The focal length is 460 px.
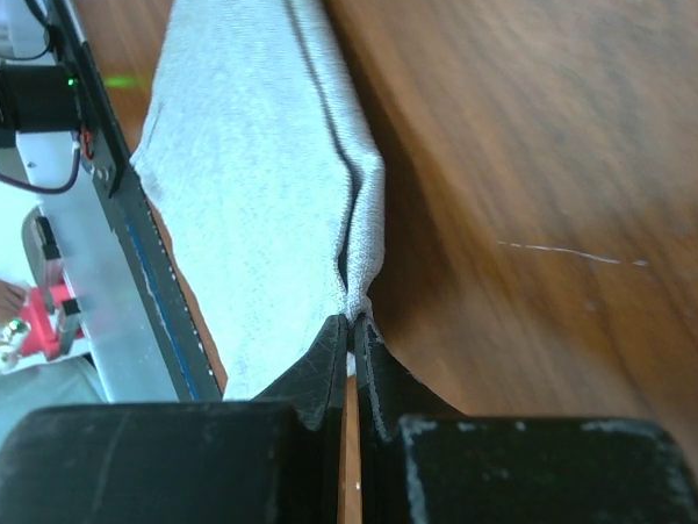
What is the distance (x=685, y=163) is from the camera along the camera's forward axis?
11.0 cm

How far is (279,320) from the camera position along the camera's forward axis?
27.3cm

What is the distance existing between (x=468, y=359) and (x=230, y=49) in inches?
7.71

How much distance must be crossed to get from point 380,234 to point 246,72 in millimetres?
123

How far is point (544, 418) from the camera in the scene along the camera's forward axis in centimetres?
3.3

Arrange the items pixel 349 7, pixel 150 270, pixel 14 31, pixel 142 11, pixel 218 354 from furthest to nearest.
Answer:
pixel 14 31, pixel 150 270, pixel 218 354, pixel 142 11, pixel 349 7

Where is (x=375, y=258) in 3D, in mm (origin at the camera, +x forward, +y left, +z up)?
(170, -10, 1)

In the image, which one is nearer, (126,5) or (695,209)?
(695,209)

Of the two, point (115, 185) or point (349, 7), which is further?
point (115, 185)

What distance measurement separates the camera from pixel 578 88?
0.125 m

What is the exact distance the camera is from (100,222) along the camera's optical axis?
1.820ft

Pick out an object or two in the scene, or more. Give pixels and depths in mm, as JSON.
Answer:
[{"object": "napkin", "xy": [254, 182], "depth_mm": 253}]

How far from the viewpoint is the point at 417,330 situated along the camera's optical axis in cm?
19.5

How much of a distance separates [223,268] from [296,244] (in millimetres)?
99

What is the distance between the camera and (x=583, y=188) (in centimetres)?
13.0

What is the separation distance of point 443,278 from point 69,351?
1.112m

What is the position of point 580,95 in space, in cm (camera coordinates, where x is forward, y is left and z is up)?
(12.5, -6.4, 4.6)

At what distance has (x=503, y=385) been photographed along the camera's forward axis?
0.549ft
